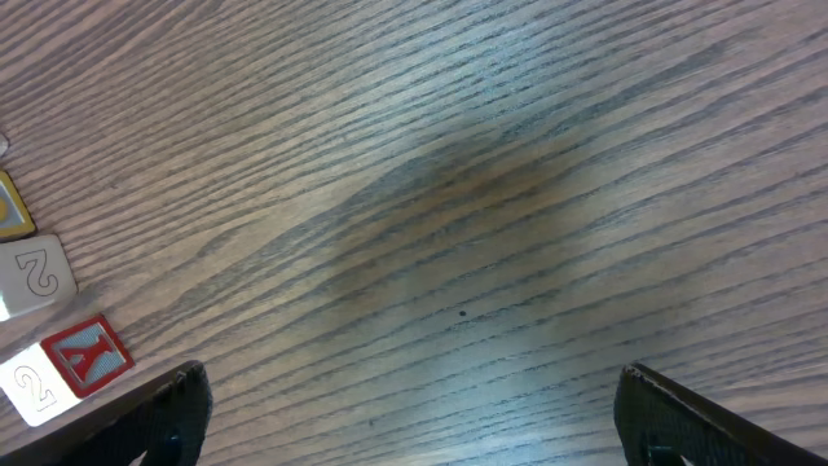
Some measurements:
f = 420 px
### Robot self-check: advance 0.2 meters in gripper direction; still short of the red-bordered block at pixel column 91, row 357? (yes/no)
No

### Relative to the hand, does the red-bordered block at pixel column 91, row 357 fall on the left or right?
Left

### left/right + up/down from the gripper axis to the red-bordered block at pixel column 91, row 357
Left: 0.140 meters, down: 0.055 meters

